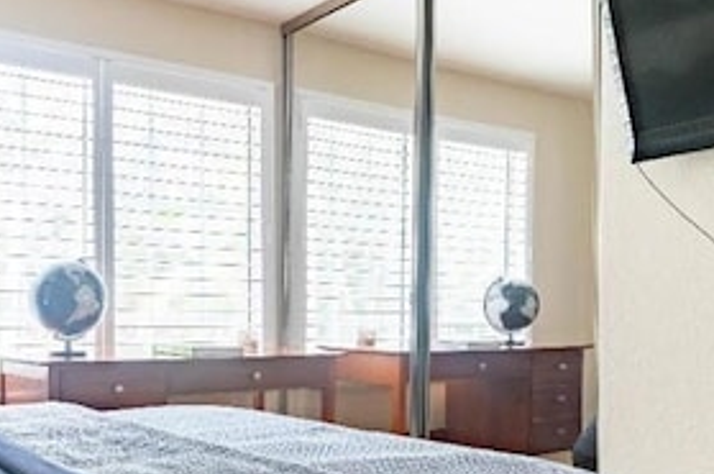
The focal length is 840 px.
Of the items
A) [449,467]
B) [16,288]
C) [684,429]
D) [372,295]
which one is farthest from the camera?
[372,295]

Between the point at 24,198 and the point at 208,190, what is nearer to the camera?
the point at 24,198

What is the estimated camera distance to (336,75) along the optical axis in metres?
4.21

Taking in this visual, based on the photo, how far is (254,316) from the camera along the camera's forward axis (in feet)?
13.6

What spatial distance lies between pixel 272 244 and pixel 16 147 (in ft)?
4.52

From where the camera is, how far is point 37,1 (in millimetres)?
3513

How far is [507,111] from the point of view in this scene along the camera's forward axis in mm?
3442

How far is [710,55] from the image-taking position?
2638 mm

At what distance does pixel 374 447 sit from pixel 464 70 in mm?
2321

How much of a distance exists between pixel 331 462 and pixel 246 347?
2.65 meters

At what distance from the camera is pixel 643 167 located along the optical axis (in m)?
2.89

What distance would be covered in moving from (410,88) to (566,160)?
0.87 meters

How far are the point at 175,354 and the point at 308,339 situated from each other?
2.64ft

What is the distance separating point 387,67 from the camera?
155 inches

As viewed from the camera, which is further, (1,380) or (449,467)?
(1,380)

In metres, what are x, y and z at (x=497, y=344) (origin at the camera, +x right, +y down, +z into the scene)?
(0.52, 0.42, 3.37)

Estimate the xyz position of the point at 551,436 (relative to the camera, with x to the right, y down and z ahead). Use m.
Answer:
(0.67, 0.72, 3.16)

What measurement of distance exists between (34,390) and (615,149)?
2192 mm

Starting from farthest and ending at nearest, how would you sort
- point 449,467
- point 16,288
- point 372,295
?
point 372,295, point 16,288, point 449,467

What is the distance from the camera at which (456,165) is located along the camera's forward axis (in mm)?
3588

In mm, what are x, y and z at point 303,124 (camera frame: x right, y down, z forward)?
(-286, -554, 4304)

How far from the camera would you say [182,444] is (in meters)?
1.44

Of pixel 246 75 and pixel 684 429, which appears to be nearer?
pixel 684 429
